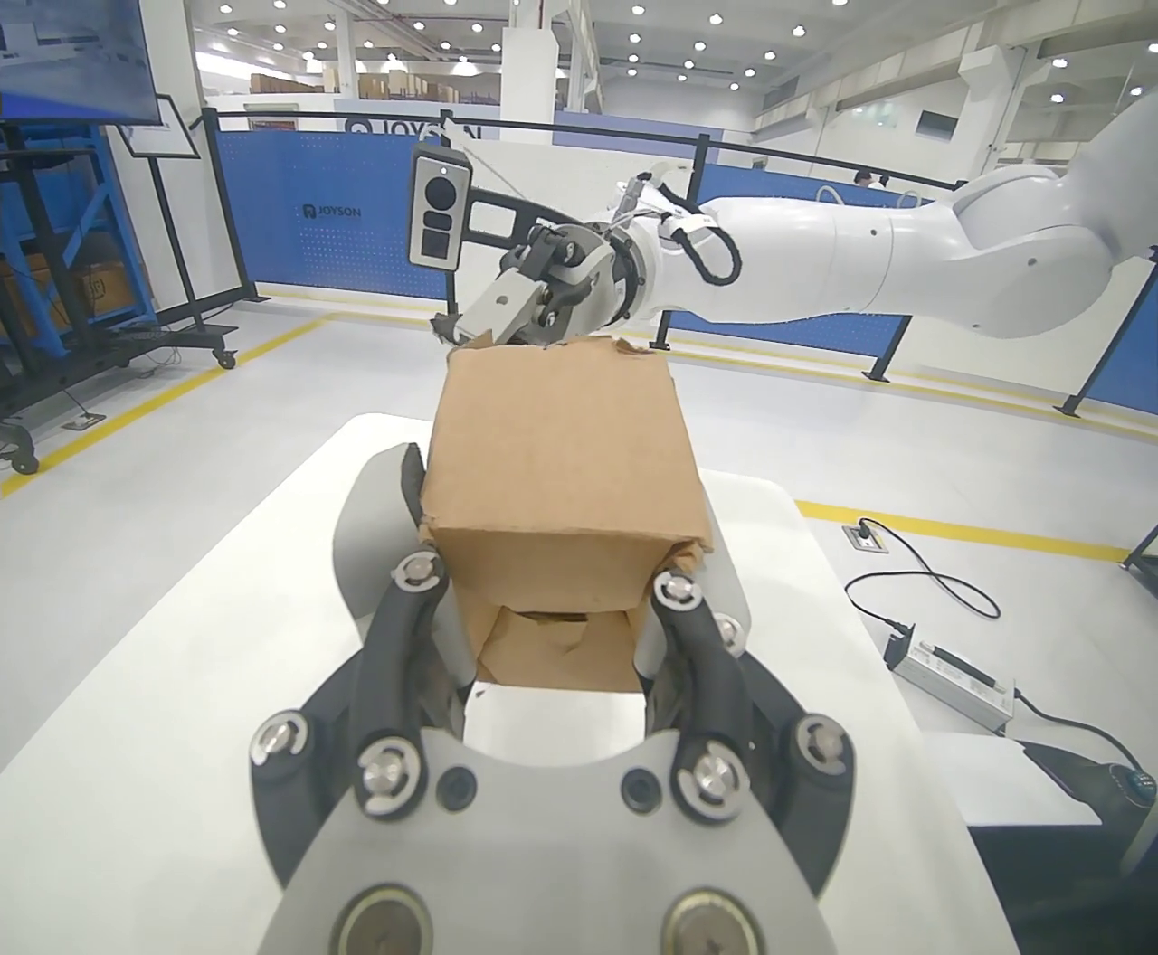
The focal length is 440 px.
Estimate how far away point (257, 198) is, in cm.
258.2
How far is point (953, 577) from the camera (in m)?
1.333
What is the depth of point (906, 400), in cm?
252.5
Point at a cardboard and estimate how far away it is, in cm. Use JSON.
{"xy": [561, 488], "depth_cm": 10.1}
